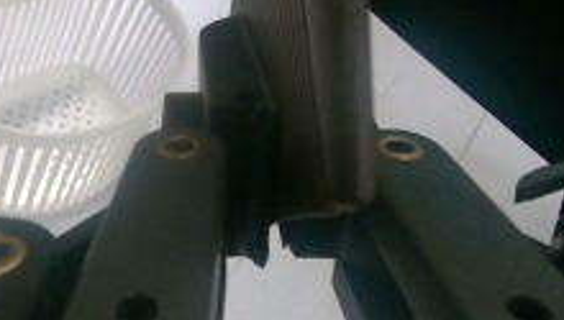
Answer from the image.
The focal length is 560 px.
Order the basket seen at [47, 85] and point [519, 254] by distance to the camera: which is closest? Point [519, 254]
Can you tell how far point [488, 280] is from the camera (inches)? Around 2.4 in
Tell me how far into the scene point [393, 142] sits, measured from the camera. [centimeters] Around 8.7 cm
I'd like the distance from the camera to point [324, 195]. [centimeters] Around 7.7 cm
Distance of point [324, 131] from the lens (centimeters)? Around 7.4 cm
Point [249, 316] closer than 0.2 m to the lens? Nope
